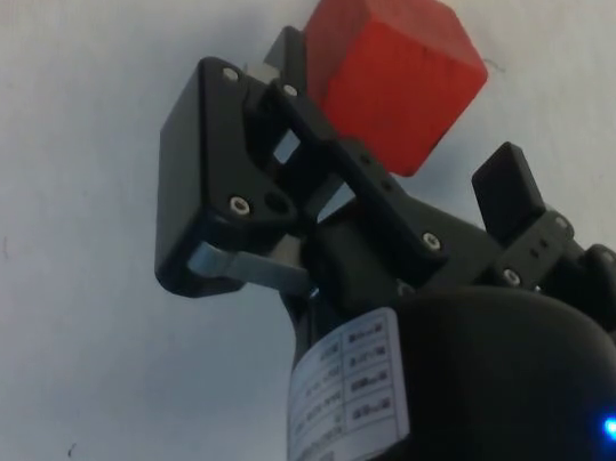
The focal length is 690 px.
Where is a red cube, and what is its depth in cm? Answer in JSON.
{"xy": [397, 70], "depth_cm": 22.3}
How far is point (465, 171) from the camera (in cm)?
32.4
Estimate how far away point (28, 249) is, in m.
0.321
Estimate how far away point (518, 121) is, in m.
0.309
